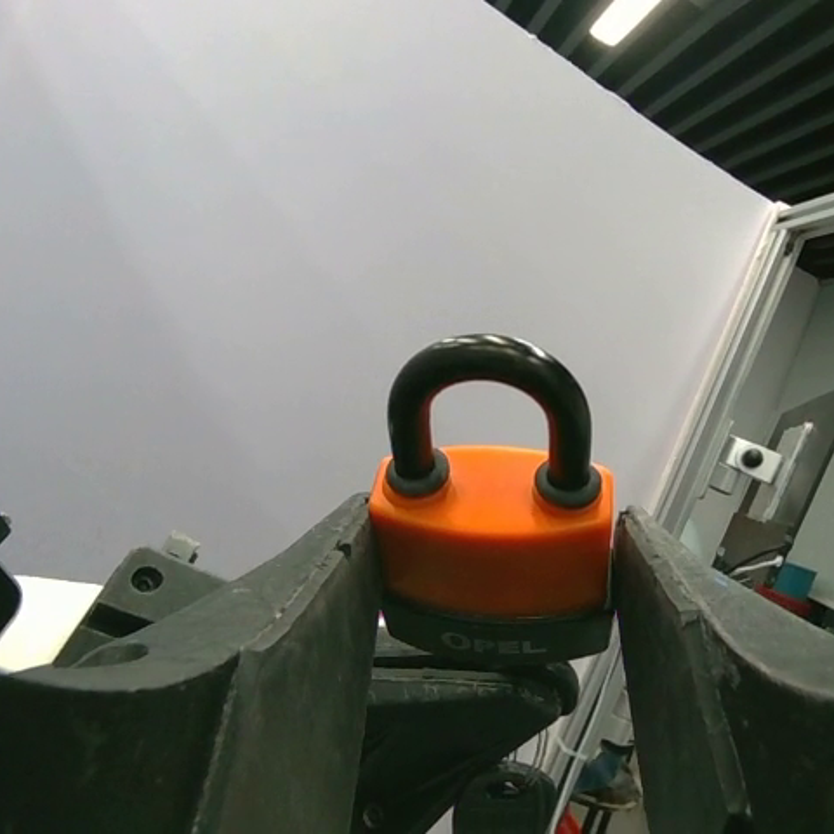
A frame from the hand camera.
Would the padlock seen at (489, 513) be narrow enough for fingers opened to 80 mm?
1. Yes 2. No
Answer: 1
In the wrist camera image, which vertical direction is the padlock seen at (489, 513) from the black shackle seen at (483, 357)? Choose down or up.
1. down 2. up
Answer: 1
